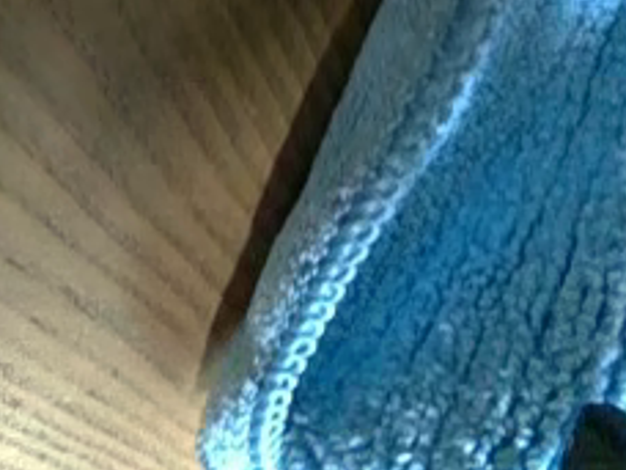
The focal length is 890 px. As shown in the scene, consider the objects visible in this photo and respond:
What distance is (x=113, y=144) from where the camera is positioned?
0.09 m

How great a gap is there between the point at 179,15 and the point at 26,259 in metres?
0.03

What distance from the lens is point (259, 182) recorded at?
0.382ft

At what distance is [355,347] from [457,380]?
13 mm

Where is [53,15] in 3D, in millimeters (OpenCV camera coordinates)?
(-23, -19, 76)

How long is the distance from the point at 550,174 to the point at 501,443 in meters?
0.03

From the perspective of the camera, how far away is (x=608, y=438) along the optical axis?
0.09m

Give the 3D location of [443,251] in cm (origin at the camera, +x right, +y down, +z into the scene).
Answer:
(1.6, 0.2, 11.8)

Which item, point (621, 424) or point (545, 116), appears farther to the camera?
point (545, 116)

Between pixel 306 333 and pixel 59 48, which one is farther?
pixel 306 333

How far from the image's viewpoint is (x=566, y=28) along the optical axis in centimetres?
11.2

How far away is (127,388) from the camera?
130 mm

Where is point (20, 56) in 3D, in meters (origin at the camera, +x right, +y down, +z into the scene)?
(-0.026, -0.016, 0.077)

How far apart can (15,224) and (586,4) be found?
2.86 inches

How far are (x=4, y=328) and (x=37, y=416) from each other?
0.02 meters

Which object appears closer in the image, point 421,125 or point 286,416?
point 421,125

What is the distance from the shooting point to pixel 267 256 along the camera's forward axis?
0.431 ft

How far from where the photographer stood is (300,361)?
0.373ft

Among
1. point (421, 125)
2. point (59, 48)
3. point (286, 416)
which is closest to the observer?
point (59, 48)

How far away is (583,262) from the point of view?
112mm

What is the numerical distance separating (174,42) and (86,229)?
25 millimetres

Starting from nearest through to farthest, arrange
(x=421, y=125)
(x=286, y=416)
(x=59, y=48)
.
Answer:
(x=59, y=48) → (x=421, y=125) → (x=286, y=416)

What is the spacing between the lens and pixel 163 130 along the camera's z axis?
0.317 ft
